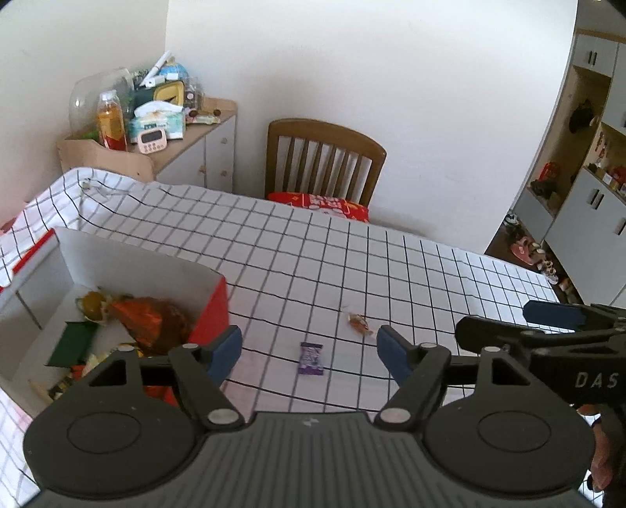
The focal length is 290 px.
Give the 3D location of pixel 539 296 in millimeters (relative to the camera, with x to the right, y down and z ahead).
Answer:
(526, 83, 513)

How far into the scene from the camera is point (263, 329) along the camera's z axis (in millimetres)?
368

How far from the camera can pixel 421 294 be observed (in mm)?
460

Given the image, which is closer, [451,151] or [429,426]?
[429,426]

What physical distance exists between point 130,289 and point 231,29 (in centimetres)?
101.1

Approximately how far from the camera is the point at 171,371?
0.083 metres

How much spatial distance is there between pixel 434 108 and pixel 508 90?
0.344 metres

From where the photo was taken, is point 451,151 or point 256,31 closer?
point 256,31

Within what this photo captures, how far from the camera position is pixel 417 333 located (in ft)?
1.310

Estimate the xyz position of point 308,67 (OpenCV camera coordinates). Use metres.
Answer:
(-0.003, -0.696, 0.896)

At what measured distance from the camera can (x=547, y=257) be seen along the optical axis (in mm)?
1985

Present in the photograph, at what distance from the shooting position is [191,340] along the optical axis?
8.79 inches

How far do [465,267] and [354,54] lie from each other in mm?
818

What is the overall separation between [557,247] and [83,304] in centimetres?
288.9

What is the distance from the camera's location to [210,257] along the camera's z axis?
1.470 feet

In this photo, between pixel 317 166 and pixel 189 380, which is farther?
pixel 317 166

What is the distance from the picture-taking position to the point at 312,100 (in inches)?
38.52

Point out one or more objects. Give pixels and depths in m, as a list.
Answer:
- wooden chair (324,164): 1.112 m
- cluttered cabinet (184,160): 0.718 m
- small orange wrapped candy (359,324): 0.385 m
- small purple candy (311,358): 0.337 m
- checked tablecloth (391,265): 0.503 m
